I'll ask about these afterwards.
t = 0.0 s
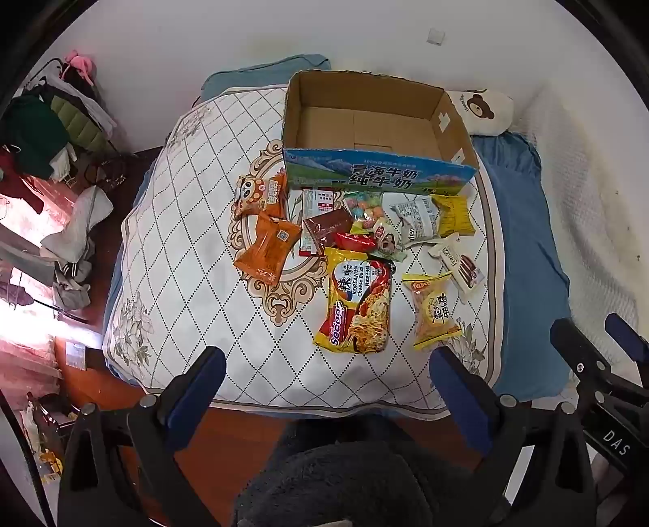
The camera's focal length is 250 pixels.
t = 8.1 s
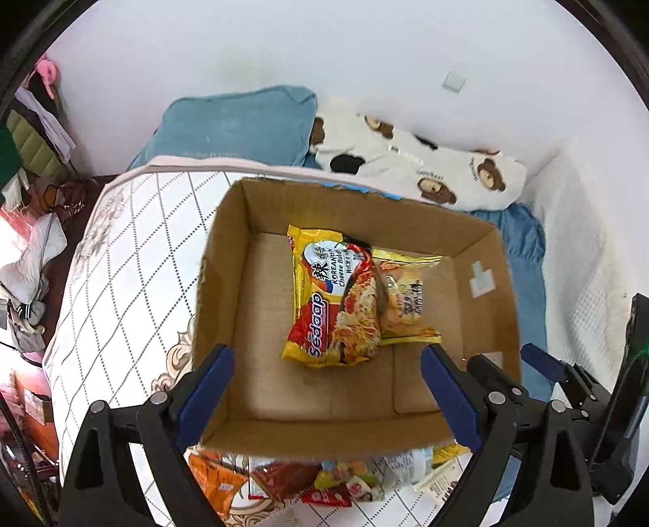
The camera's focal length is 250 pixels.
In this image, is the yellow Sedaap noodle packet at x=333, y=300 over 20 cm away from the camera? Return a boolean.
true
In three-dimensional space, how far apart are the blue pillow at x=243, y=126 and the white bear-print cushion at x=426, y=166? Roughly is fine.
approximately 78 cm
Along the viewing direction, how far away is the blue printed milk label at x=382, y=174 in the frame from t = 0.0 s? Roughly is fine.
approximately 40 cm
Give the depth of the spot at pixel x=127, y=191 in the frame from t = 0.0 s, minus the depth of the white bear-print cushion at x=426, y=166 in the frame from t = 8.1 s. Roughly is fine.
48 cm
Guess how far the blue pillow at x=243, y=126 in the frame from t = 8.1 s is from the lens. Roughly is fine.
approximately 87 cm
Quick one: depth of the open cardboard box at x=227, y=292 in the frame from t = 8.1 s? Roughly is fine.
approximately 28 cm
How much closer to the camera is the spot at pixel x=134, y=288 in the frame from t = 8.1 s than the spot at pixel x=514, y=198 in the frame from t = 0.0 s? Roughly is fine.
57 cm
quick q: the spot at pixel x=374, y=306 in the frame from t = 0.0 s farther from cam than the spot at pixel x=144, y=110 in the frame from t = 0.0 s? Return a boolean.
false
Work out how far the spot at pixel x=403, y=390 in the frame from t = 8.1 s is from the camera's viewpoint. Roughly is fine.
approximately 31 cm
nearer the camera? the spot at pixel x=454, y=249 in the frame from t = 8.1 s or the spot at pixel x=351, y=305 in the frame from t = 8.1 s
the spot at pixel x=351, y=305 in the frame from t = 8.1 s
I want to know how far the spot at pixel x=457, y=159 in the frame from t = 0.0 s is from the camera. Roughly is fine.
approximately 42 cm
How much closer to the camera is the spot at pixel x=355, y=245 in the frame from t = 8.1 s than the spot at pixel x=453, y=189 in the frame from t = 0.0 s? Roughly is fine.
7 cm
